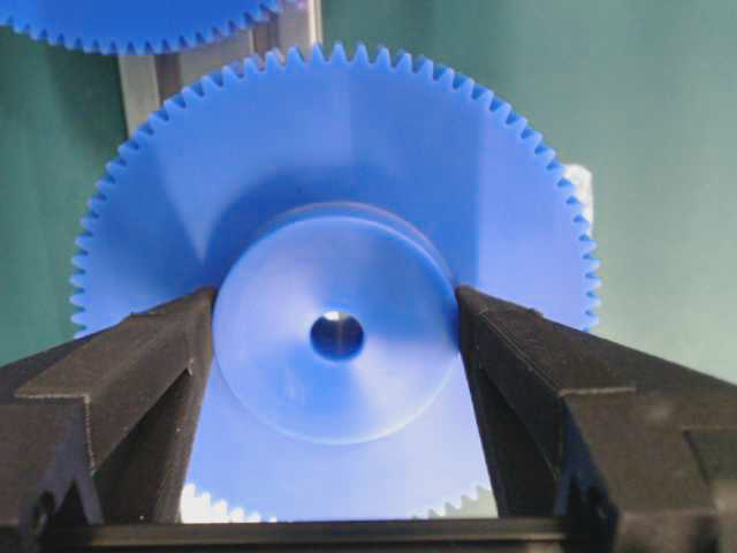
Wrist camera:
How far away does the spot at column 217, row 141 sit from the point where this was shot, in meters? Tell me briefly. The camera is separated from the spot at column 217, row 141 by 0.162 m.
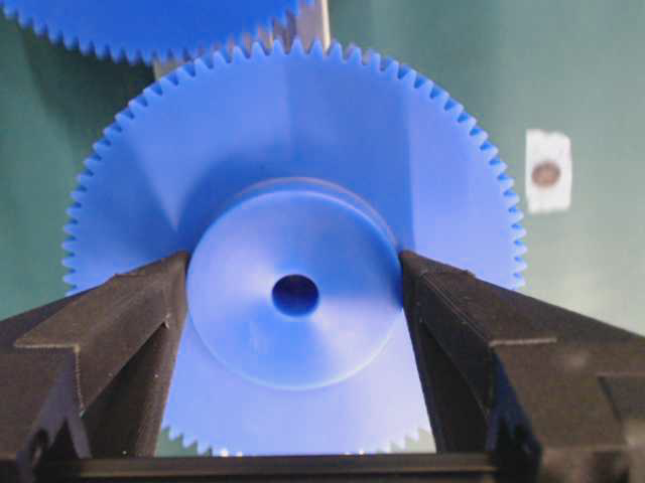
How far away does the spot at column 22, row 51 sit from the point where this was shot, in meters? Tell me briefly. The camera is separated from the spot at column 22, row 51 by 0.253 m.
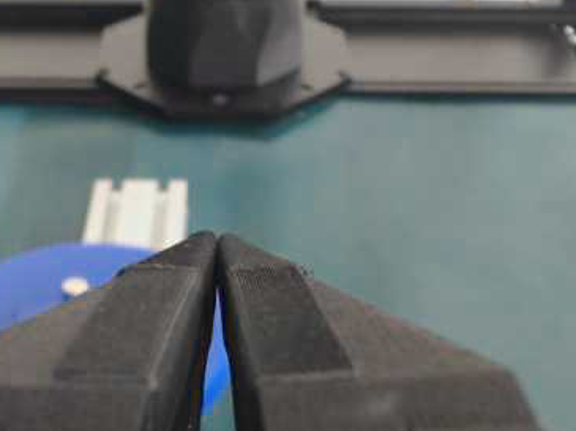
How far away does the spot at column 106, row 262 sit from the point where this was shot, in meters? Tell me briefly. The camera is separated from the spot at column 106, row 262 by 0.569 m.
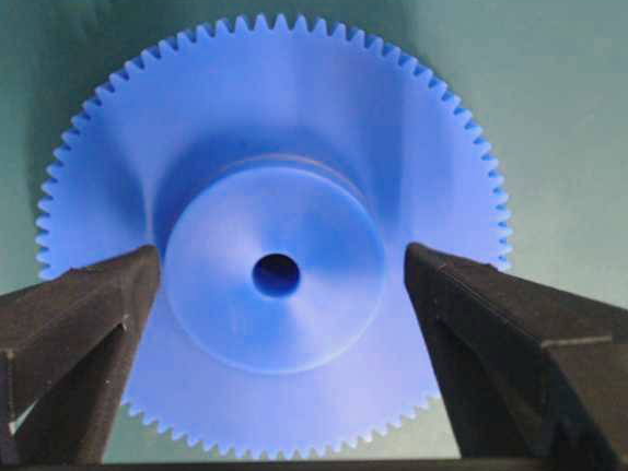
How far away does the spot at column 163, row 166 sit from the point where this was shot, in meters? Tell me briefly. The camera is separated from the spot at column 163, row 166 by 0.177 m.
